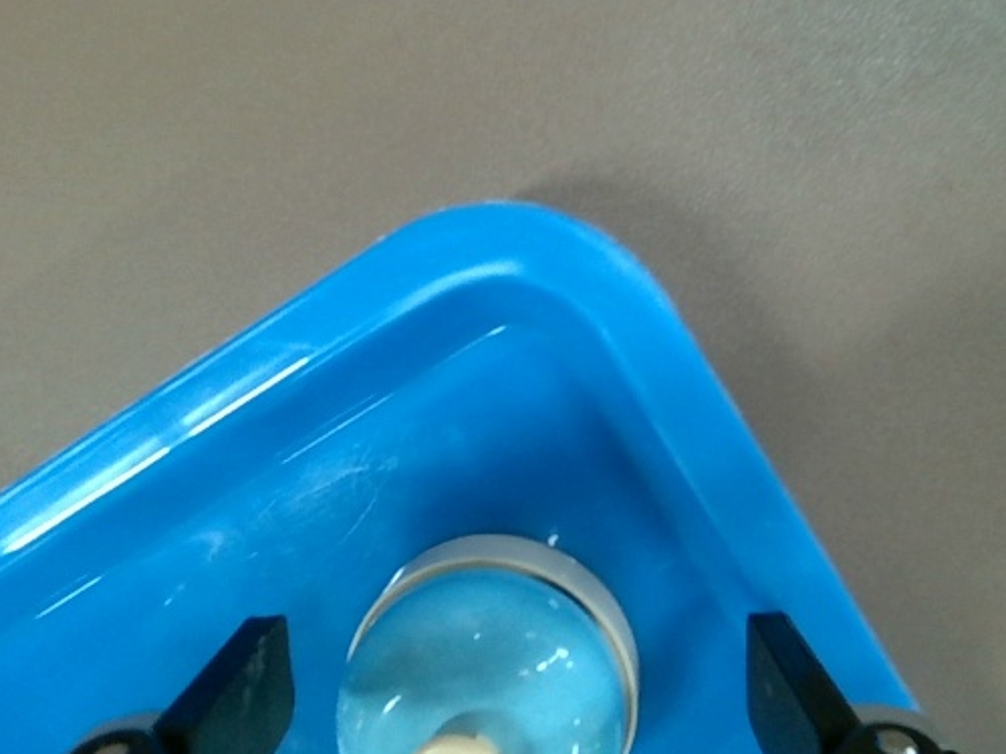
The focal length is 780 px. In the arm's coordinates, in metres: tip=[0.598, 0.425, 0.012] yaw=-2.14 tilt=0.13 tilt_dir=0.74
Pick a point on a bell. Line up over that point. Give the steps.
Bell: pixel (490, 678)
Spot straight below the gripper: (517, 627)
Error right in the picture ≈ -0.001 m
Error up in the picture ≈ -0.001 m
Picture right, in the arm's axes = (cos(yaw), sin(yaw)) = (cos(-2.14), sin(-2.14)) = (-0.539, -0.842)
Picture up, in the arm's axes = (-sin(yaw), cos(yaw)) = (0.842, -0.539)
Move = error right × picture right + error up × picture up = -0.001 × (-0.539, -0.842) + (-0.001) × (0.842, -0.539) = (0.000, 0.001) m
Goal = tip + move = (0.598, 0.425) + (0.000, 0.001) = (0.598, 0.426) m
Distance to move = √(0.000² + 0.001²) = 0.001 m
Lined up already (within 0.02 m)? 0.001 < 0.02, so yes
